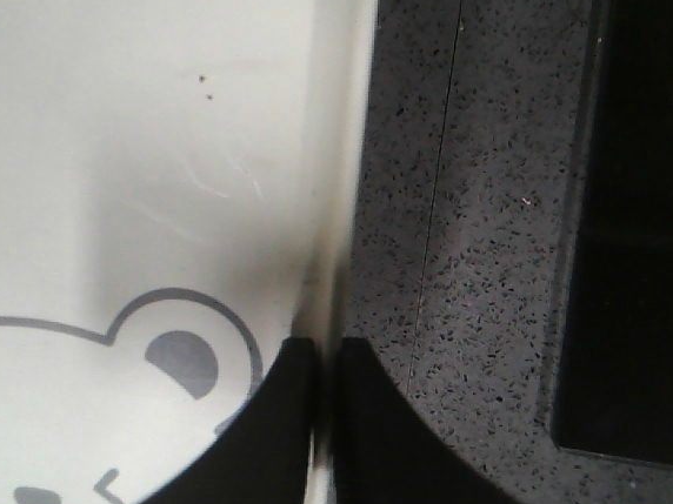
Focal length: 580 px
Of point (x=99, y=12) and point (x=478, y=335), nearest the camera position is point (x=99, y=12).
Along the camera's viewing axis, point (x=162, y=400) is 0.140 meters out.
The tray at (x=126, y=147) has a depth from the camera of 0.131 meters.
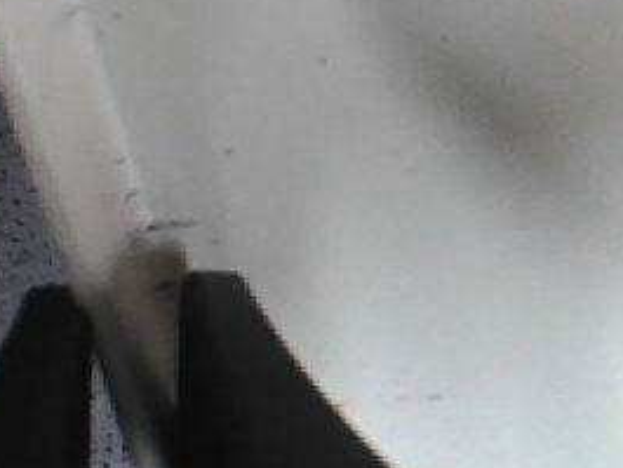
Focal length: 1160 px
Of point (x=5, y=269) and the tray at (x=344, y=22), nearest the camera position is the tray at (x=344, y=22).
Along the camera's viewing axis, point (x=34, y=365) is 0.096 meters out.
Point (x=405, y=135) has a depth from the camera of 0.157 meters.
